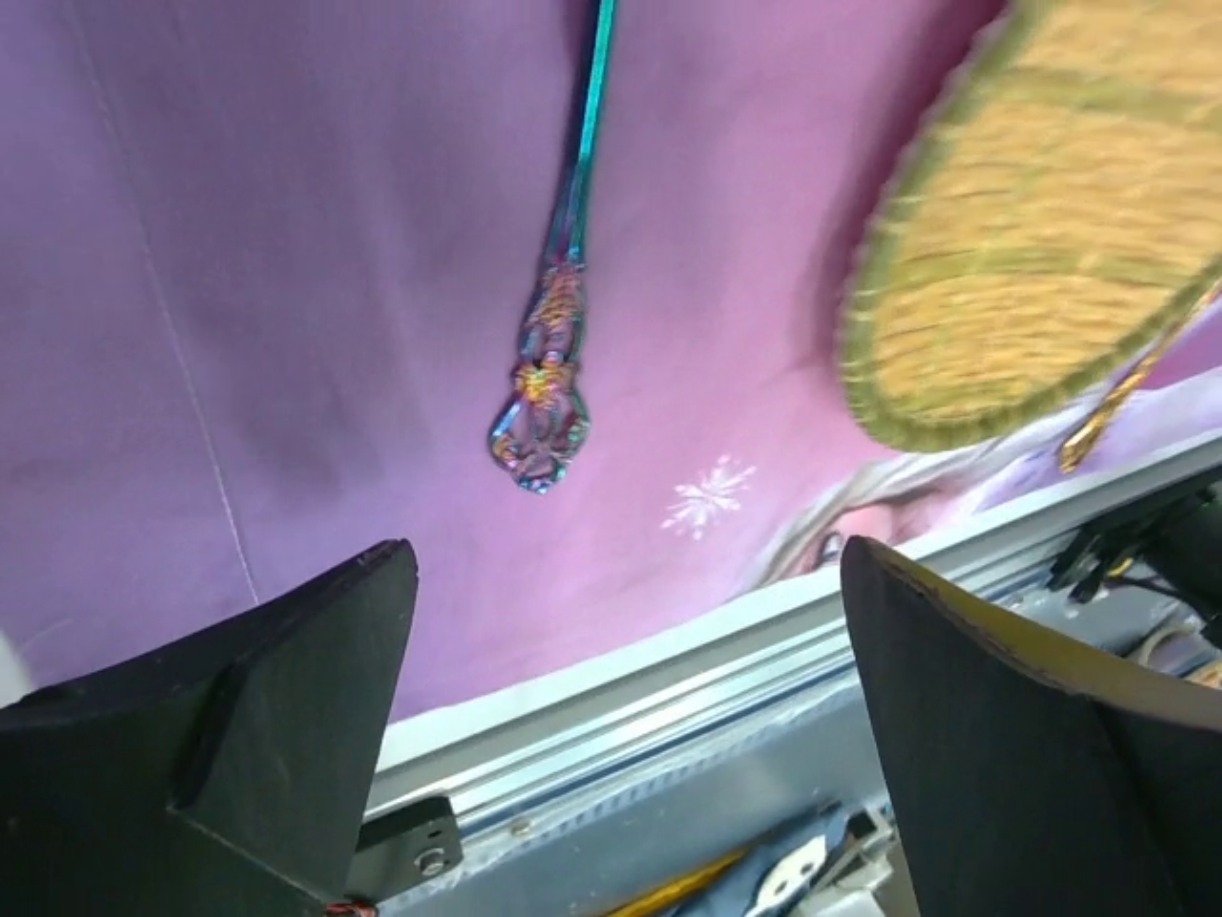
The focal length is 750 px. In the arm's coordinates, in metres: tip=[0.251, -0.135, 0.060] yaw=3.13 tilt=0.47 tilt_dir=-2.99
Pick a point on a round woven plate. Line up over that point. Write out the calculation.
Round woven plate: pixel (1045, 230)
Spot straight below the gripper: (542, 422)
Error right in the picture ≈ 0.153 m
Error up in the picture ≈ 0.014 m
Picture right, in the arm's axes = (cos(yaw), sin(yaw)) = (cos(3.13), sin(3.13)) = (-1.000, 0.012)
Picture up, in the arm's axes = (-sin(yaw), cos(yaw)) = (-0.012, -1.000)
Move = error right * picture right + error up * picture up = 0.153 * (-1.000, 0.012) + 0.014 * (-0.012, -1.000) = (-0.153, -0.012) m
Target = tip + move = (0.251, -0.135) + (-0.153, -0.012) = (0.098, -0.147) m
Distance to move = sqrt((-0.153)^2 + (-0.012)^2) = 0.153 m
Lined up before moving (within 0.02 m)? 0.153 >= 0.02, so no
